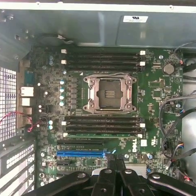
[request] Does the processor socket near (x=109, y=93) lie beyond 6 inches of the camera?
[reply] yep
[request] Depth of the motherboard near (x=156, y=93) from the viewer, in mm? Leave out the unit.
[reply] 314
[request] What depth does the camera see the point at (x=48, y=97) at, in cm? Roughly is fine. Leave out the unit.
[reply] 33
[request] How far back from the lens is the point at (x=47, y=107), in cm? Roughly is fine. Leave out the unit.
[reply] 31
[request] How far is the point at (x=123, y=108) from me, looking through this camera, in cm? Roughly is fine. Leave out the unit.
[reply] 31
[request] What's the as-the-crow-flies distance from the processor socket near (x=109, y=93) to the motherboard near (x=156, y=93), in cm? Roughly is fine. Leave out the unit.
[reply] 9
